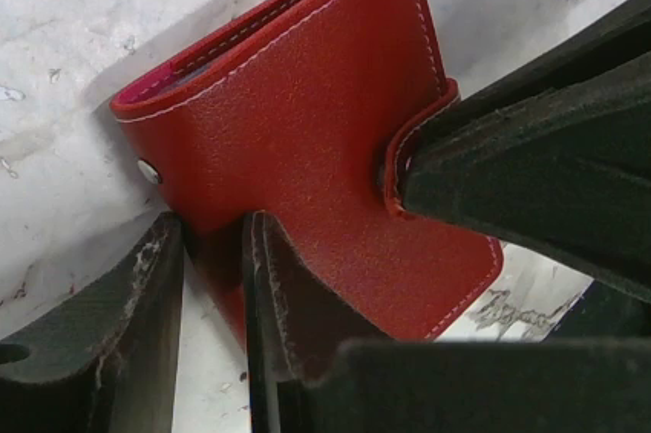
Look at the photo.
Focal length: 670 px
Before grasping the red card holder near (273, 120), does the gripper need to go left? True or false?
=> false
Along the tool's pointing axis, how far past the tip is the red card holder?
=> The red card holder is 1.3 centimeters ahead.
